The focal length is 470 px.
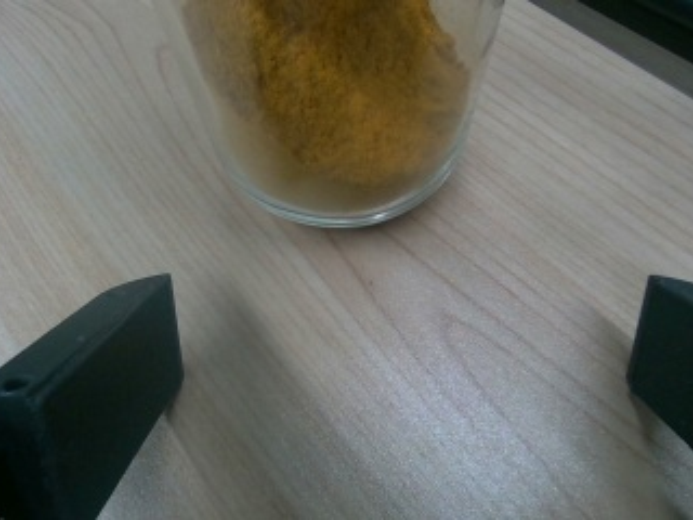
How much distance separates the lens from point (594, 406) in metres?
0.10

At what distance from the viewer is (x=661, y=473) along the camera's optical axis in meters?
0.09

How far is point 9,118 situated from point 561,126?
0.16 m

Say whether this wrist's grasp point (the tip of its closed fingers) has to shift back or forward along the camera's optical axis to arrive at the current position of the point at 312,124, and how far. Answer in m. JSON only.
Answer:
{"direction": "back", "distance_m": 0.027}

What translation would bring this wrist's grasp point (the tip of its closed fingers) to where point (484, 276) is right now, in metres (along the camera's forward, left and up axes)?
(-0.001, -0.020, 0.003)

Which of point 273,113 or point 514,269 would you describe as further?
point 514,269

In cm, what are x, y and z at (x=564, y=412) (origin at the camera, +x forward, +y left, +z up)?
(9.6, -4.5, -3.2)

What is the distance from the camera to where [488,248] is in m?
0.11

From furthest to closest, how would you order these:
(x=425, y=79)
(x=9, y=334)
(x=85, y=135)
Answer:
(x=85, y=135) → (x=9, y=334) → (x=425, y=79)

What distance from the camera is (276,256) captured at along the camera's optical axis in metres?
0.12

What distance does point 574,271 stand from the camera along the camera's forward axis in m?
0.11

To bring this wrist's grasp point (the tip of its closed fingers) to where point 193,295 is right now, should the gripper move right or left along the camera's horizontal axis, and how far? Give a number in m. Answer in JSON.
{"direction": "left", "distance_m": 0.048}

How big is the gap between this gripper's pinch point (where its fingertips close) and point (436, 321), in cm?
1.3

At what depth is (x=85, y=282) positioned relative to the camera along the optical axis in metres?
0.11

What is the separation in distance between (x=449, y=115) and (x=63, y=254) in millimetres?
97

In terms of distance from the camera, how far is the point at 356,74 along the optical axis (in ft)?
0.25

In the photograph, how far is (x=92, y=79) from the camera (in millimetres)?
147

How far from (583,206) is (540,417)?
56 millimetres

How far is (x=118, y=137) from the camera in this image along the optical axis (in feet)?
0.44

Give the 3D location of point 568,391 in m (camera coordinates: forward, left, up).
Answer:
(0.098, -0.047, -0.028)

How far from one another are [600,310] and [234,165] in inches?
3.52

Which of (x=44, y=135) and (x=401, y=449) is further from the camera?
(x=44, y=135)

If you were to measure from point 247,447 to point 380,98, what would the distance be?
7.2cm

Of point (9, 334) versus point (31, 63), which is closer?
point (9, 334)

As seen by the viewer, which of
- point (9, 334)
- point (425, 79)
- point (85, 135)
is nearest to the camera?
point (425, 79)

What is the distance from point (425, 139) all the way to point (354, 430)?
61 millimetres

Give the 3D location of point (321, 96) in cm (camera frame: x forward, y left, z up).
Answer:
(7.9, 0.4, 2.7)
